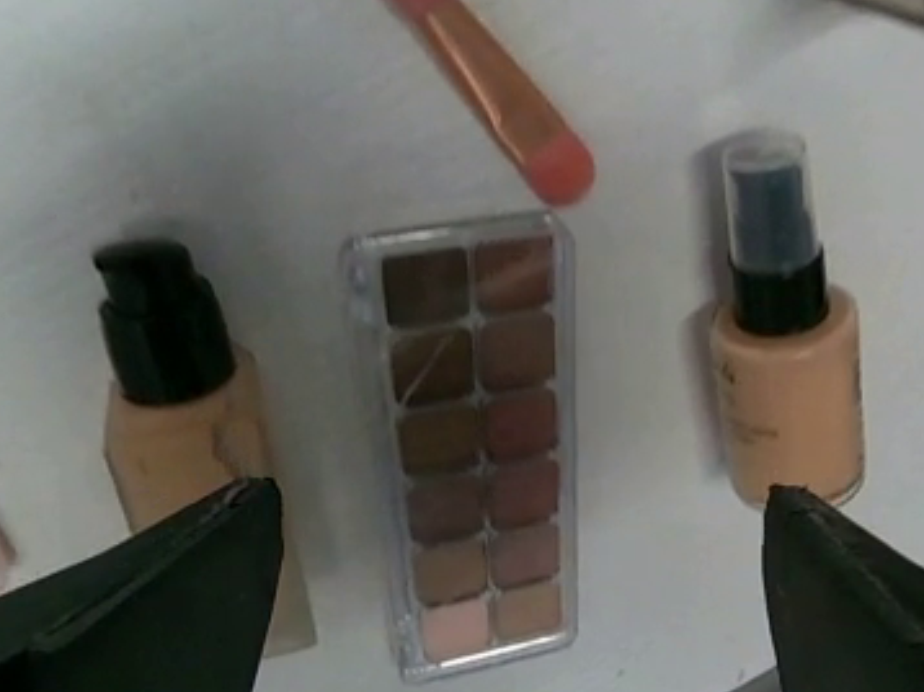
In normalised coordinates running from -1 at the left edge to +1 at the right edge, is the beige bottle at (788, 329)'s horizontal coordinate positive or negative? Positive
To list the beige bottle at (788, 329) after the brown eyeshadow palette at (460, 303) when naming things across the image from one edge to the other, which edge, left or right, do you begin at? Left
